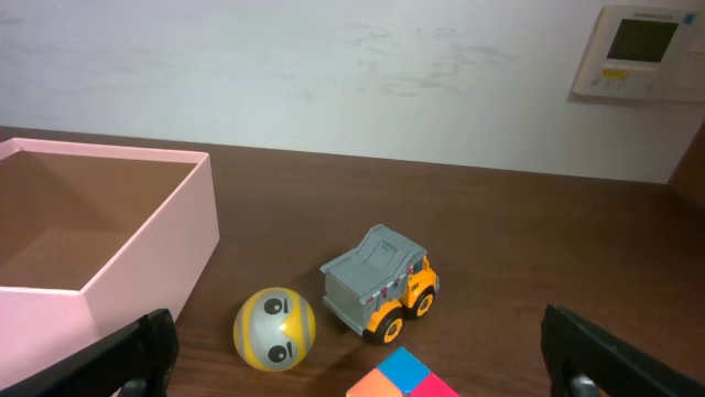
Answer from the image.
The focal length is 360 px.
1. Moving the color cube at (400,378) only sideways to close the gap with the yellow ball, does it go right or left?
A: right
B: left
B: left
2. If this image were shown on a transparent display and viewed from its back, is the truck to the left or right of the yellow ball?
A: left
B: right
A: left
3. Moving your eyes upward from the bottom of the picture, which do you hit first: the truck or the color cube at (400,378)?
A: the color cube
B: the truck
A: the color cube
